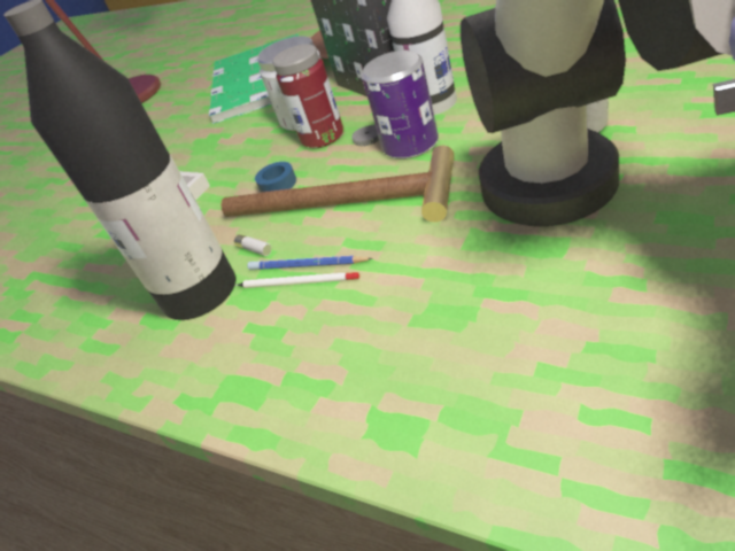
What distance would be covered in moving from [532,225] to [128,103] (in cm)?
38.5

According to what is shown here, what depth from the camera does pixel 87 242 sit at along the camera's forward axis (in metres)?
0.815

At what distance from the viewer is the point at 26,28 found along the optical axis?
0.466 m

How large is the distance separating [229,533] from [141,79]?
1018 mm

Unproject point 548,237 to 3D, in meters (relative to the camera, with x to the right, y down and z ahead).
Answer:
(0.174, -0.037, 0.586)

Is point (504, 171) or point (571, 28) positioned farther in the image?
point (504, 171)

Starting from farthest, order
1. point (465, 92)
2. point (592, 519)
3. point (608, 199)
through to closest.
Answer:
point (465, 92), point (608, 199), point (592, 519)

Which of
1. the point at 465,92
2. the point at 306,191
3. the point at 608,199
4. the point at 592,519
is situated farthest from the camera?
the point at 465,92

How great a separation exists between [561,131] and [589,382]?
9.21 inches

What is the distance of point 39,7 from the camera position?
467mm

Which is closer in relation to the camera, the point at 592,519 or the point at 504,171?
the point at 592,519

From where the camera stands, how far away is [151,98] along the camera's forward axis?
116.3cm

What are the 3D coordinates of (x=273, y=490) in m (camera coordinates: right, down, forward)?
(-0.226, 0.520, 1.470)

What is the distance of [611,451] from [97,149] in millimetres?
460

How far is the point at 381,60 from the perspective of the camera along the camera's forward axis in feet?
2.375

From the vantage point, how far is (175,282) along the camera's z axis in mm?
604

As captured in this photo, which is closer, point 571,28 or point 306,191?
point 571,28

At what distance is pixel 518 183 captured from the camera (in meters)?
0.602

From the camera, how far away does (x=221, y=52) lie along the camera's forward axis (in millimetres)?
1254

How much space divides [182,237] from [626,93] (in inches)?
21.45

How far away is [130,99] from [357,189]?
266 mm

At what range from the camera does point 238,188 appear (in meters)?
0.815

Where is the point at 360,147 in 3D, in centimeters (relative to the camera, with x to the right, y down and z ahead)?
(-1.0, -17.0, 81.0)
